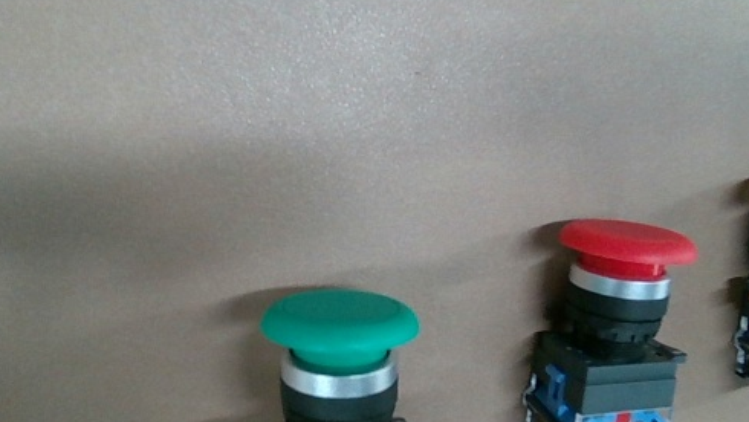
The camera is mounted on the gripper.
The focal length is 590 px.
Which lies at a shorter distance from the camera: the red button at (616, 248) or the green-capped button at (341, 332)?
green-capped button

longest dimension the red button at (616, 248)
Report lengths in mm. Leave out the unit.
35

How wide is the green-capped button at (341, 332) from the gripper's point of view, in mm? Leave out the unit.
36

